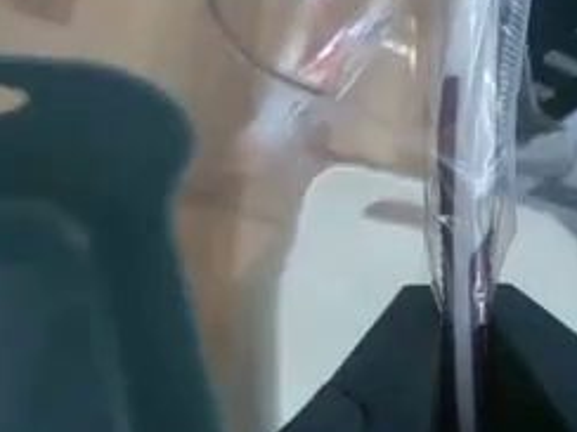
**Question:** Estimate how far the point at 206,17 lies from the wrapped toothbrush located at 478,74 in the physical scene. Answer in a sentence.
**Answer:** They're about 308 mm apart.

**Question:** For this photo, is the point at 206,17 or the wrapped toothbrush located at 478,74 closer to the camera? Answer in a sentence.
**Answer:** The wrapped toothbrush located at 478,74 is closest.

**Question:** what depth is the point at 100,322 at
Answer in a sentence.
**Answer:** It's roughly 295 mm from the lens.

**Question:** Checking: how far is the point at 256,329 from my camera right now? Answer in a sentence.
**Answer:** It's 267 mm away.

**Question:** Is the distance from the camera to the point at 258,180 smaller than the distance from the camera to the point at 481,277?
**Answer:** No

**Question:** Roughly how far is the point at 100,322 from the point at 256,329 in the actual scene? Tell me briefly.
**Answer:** Around 64 mm.

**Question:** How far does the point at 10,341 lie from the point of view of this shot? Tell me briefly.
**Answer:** Maybe 281 mm.

